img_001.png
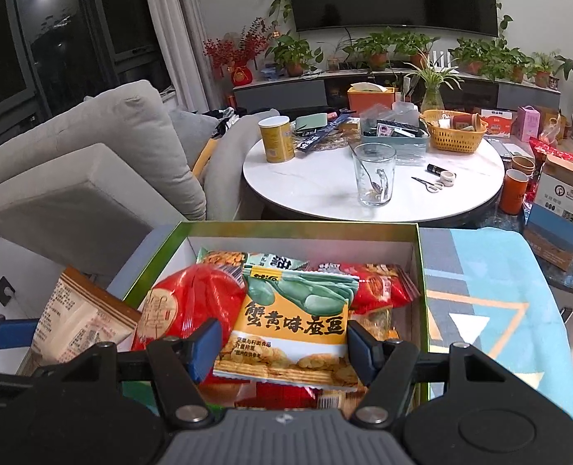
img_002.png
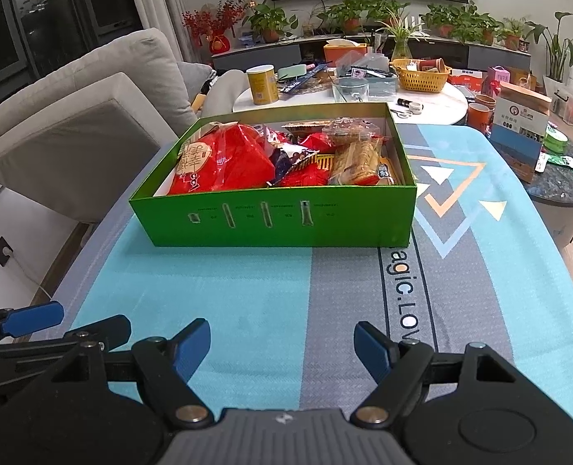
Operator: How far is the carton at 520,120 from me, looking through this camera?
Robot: Roughly 52.0 cm.
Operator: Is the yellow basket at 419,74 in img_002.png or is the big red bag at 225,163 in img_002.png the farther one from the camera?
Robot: The yellow basket is further away.
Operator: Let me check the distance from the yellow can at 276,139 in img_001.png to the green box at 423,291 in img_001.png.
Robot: roughly 66.8 cm
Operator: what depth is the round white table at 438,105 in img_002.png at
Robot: That's 75.3 cm.
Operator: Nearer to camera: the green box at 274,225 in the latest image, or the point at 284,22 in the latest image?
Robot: The green box at 274,225 in the latest image is closest.
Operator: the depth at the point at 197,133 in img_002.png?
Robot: The depth is 36.7 cm.
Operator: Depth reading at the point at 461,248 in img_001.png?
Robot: I'd say 33.8 cm.
